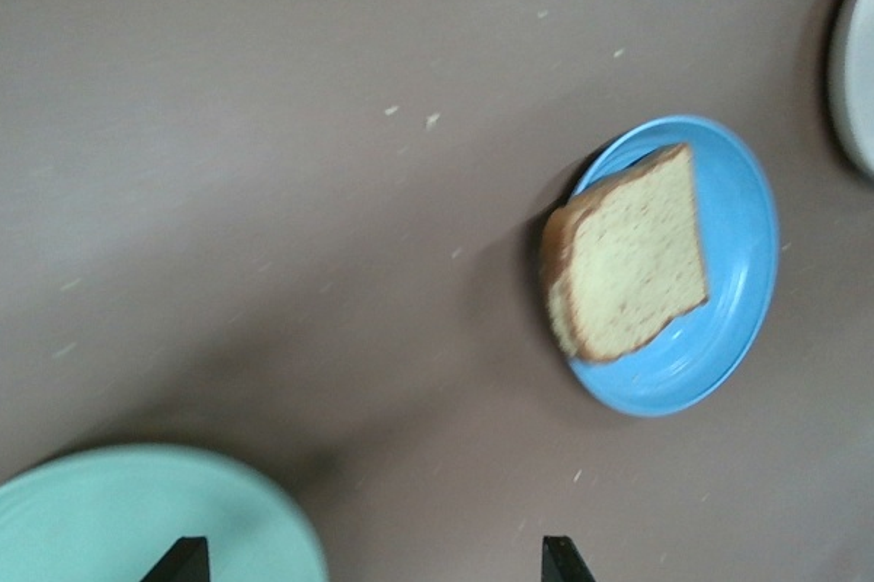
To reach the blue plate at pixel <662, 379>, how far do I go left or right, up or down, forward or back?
19.2 cm to the right; 0.8 cm up; 24.9 cm forward
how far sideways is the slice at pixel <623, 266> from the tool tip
13.5 cm to the right
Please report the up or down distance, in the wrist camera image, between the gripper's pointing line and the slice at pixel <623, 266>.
8.7 cm up
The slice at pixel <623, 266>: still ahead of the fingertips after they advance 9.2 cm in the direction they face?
yep
